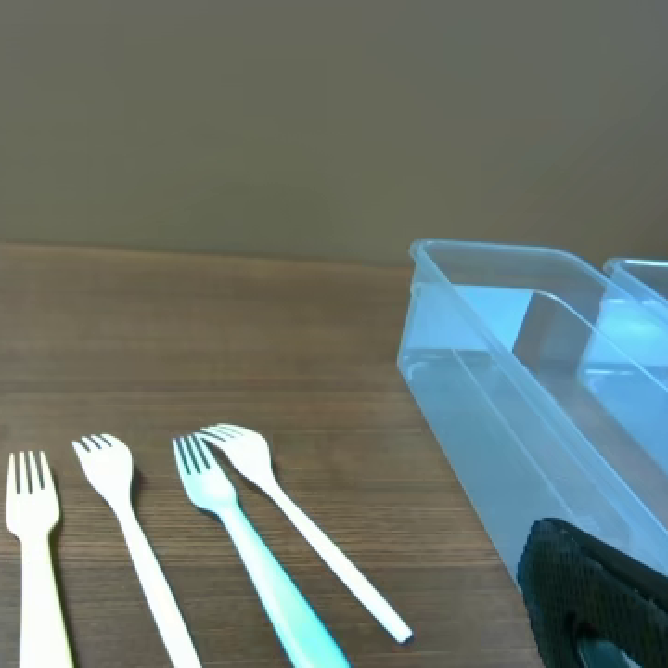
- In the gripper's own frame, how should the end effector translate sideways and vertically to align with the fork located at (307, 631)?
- Right 28 millimetres; down 160 millimetres.
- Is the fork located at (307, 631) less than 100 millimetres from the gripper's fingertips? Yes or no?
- No.
